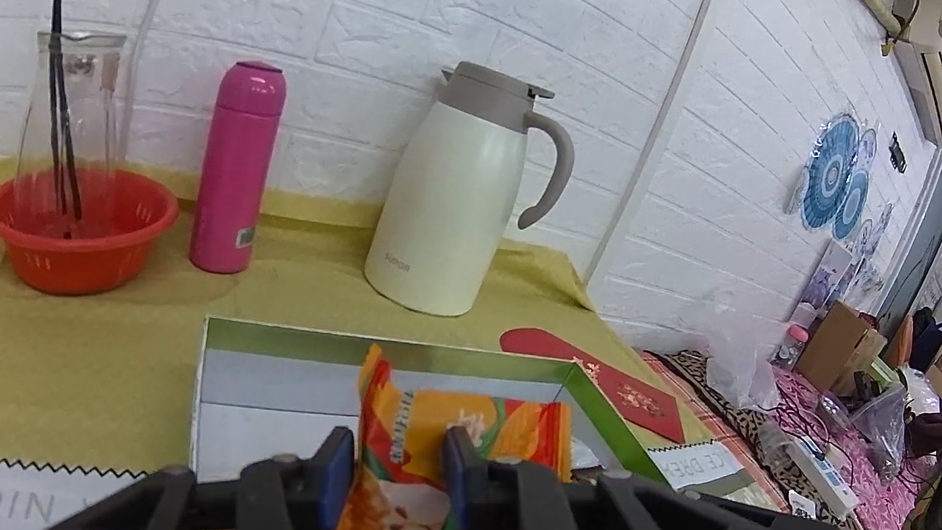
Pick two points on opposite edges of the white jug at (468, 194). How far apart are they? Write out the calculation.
Actual span: about 14.7 cm
Opposite edges: (400, 161), (531, 224)
Span in pixels = sqrt((531 - 400)^2 + (224 - 161)^2) = 145 px
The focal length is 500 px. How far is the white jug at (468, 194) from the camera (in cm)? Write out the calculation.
Depth = focal length * actual span / span in pixels = 500 * 14.7 / 145 = 50.7 cm
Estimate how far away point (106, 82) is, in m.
0.30
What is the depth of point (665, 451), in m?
0.44
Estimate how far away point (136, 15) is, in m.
0.36
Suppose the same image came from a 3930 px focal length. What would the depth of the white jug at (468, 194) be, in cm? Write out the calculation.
Depth = focal length * actual span / span in pixels = 3930 * 14.7 / 145 = 398.4 cm
